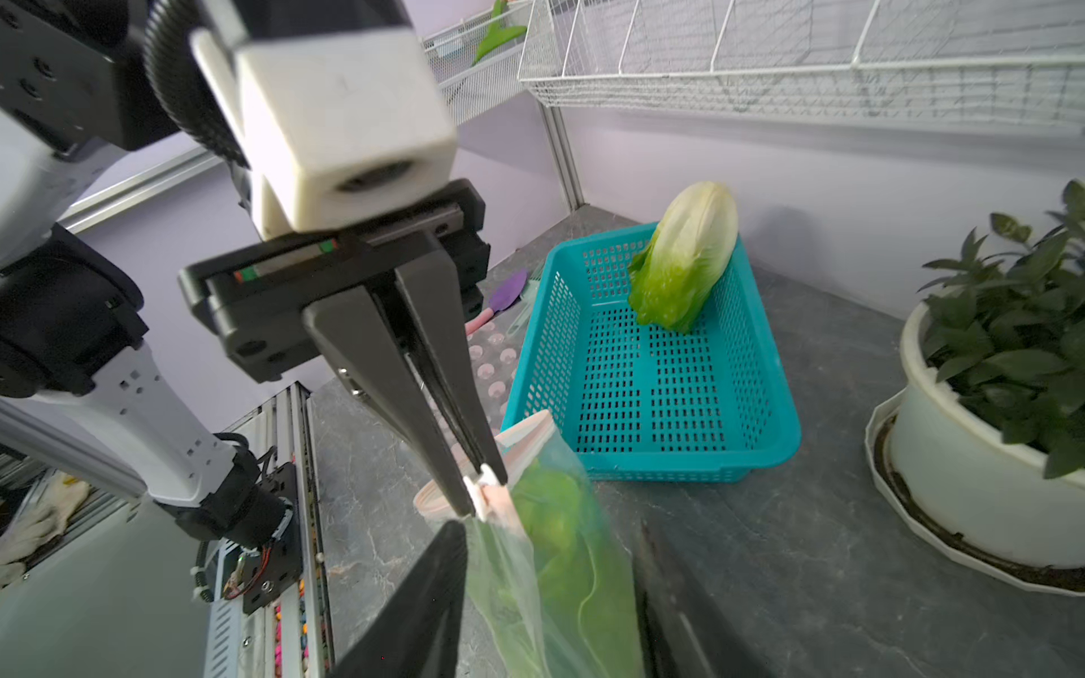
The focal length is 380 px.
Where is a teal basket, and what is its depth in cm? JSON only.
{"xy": [668, 405], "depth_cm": 46.9}
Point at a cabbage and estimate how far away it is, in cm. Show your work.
Pixel: (676, 272)
Opposite edges: (652, 238), (720, 276)
Span in the image = sqrt((720 - 652)^2 + (276 - 238)^2) = 78 px
Real span: about 9.4 cm
Distance from the camera = focal length * real span / span in the image = 380 * 9.4 / 78 = 45.8 cm
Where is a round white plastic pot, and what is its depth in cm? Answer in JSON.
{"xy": [977, 483], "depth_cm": 24.8}
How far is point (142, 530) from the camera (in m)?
0.63
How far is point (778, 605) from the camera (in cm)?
31.2
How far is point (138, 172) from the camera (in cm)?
54.0
